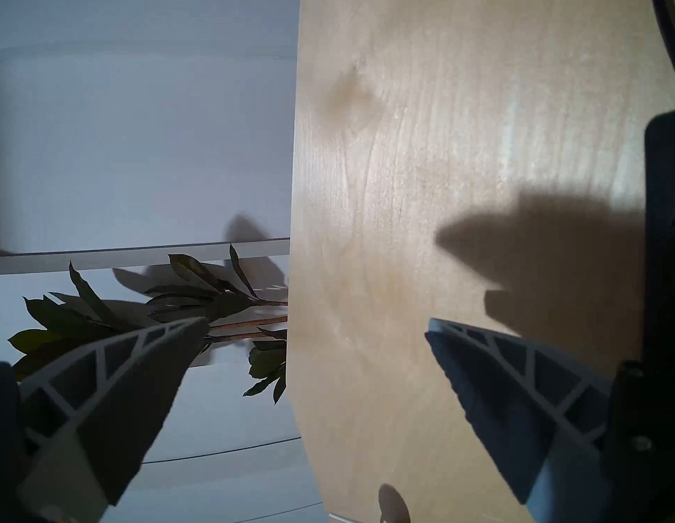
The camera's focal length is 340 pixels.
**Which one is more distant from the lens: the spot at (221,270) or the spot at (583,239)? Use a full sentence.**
Of the two, the spot at (221,270) and the spot at (583,239), the farther is the spot at (221,270).

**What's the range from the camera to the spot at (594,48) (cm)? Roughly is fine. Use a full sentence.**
The estimated depth of the spot at (594,48) from the camera is 8 cm.

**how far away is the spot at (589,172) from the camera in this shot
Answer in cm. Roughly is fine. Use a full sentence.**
By my estimate, the spot at (589,172) is 9 cm from the camera.

